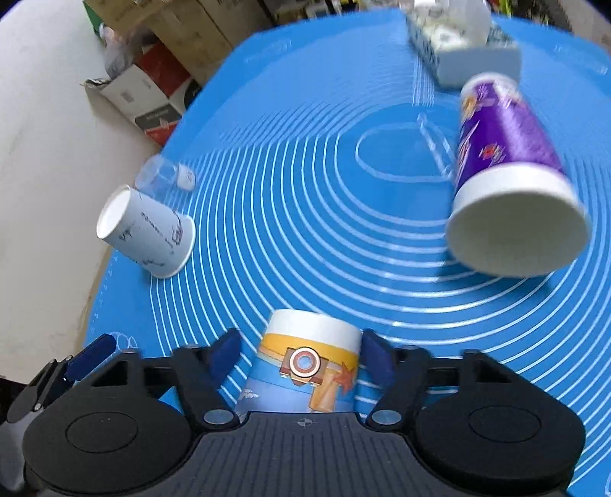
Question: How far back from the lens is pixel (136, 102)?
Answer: 30.5 inches

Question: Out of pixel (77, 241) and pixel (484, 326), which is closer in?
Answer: pixel (484, 326)

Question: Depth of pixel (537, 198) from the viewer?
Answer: 3.3 inches

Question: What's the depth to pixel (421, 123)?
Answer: 7.9 inches

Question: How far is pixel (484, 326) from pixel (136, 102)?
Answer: 45.4 inches

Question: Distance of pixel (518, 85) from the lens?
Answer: 6.5 inches

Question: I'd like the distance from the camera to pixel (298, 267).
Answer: 7.9 inches

